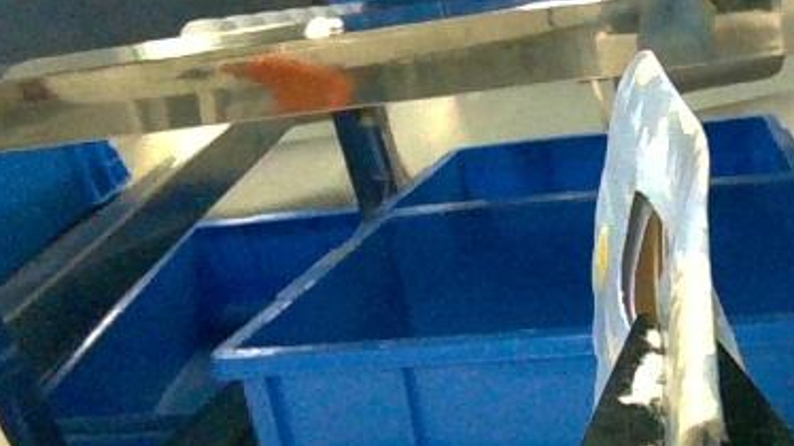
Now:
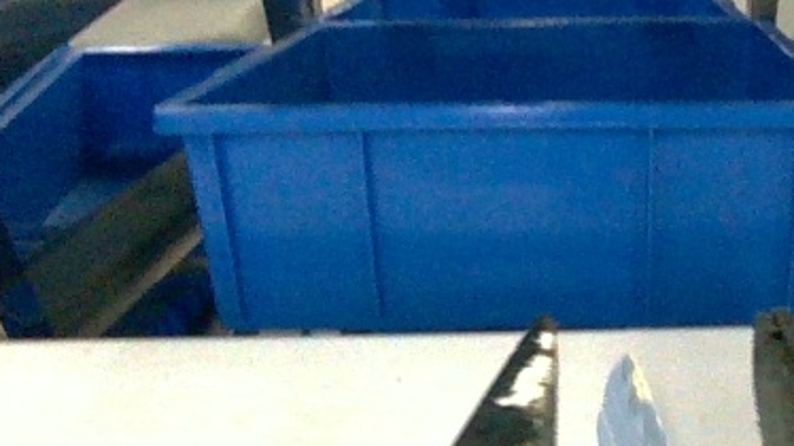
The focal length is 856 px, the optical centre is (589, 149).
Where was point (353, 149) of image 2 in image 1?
[395, 383]
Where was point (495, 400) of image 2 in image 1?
on the gripper
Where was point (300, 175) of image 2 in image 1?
[348, 408]
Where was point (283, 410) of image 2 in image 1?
out of view
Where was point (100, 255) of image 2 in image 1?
out of view
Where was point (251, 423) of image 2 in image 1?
out of view
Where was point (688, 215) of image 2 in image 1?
hidden
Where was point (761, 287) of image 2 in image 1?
out of view
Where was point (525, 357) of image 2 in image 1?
on the gripper
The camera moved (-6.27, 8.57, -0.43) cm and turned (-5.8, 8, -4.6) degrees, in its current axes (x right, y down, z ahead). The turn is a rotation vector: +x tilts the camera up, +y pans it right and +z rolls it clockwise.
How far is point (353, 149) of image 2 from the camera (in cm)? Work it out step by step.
Same point in image 1: (395, 383)
Lens distortion: small
Corrected for the turn = (395, 383) rotated by (5.8, -8, 4.6) degrees = (255, 279)
Disparity in y = 279 - 149 = 130 px
Pixels from centre = 279 - 149 = 130 px
Depth = (focal length * move down - pixels from centre * move ahead) / disparity = (856 * 8.57 - 130 * (-0.43)) / 130 = (7335.92 - (-55.9)) / 130 = 7391.82 / 130 = 56.9 cm
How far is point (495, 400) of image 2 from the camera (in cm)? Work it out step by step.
Same point in image 1: it moves with the camera, so can't triangulate
Estimated depth: about 8.1 cm
